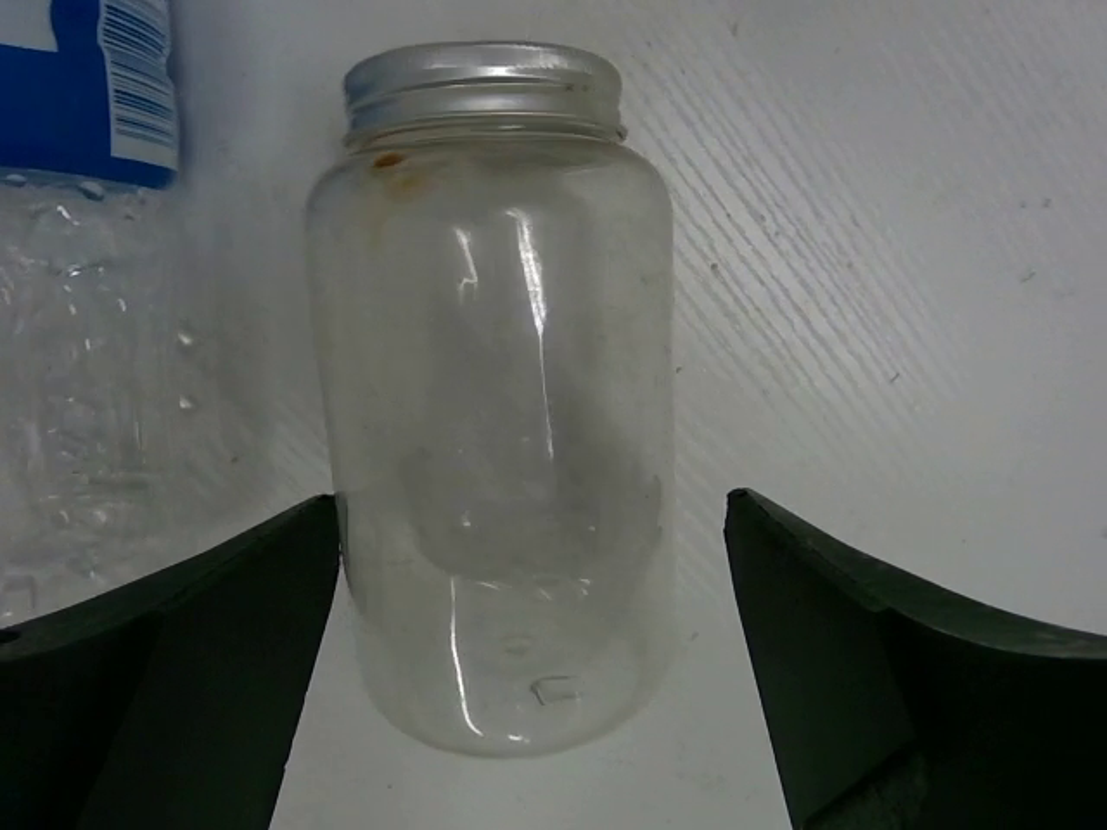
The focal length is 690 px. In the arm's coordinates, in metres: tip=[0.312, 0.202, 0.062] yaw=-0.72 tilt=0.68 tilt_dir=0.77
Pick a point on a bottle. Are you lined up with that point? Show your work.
Bottle: pixel (87, 87)
Spot straight below the gripper: (528, 463)
Error right in the image ≈ -0.076 m
Error up in the image ≈ 0.082 m
Image right, in the arm's axes = (cos(yaw), sin(yaw)) = (cos(-0.72), sin(-0.72)) = (0.752, -0.659)
Image up, in the arm's axes = (-sin(yaw), cos(yaw)) = (0.659, 0.752)
Move = error right · image right + error up · image up = -0.076 · (0.752, -0.659) + 0.082 · (0.659, 0.752) = (-0.003, 0.112) m
New position = tip + move = (0.312, 0.202) + (-0.003, 0.112) = (0.309, 0.314) m
Length of the move = √((-0.003)² + 0.112²) = 0.112 m
Lined up (within 0.02 m)? 0.112 ≥ 0.02, so no
